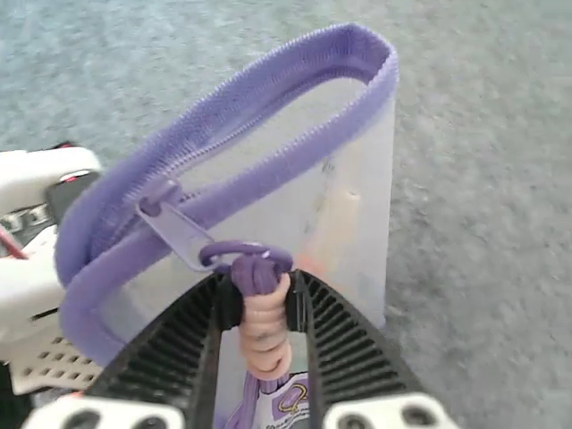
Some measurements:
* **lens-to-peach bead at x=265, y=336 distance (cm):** 12.1
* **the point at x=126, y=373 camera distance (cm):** 8.2
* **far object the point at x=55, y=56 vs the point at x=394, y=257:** point at x=55, y=56
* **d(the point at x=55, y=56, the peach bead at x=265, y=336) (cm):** 35.4
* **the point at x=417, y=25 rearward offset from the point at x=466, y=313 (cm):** 9.0
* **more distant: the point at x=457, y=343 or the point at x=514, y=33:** point at x=514, y=33
